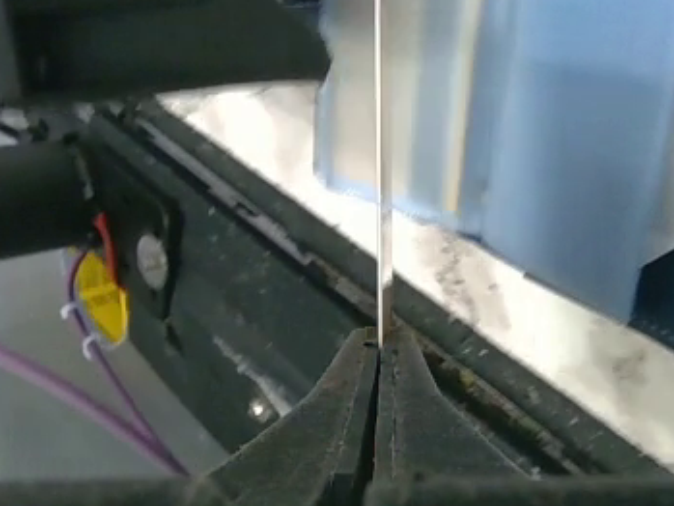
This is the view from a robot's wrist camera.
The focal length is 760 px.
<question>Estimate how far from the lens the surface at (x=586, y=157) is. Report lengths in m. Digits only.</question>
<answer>0.171</answer>
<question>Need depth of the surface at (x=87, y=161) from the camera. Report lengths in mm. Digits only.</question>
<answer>440</answer>
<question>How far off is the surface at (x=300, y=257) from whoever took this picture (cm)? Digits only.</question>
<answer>32.9</answer>
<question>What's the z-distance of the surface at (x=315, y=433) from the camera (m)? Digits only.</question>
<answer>0.093</answer>
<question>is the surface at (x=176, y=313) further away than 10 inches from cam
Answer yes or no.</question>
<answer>yes</answer>
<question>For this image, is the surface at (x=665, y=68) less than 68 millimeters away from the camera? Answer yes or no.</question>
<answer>no</answer>
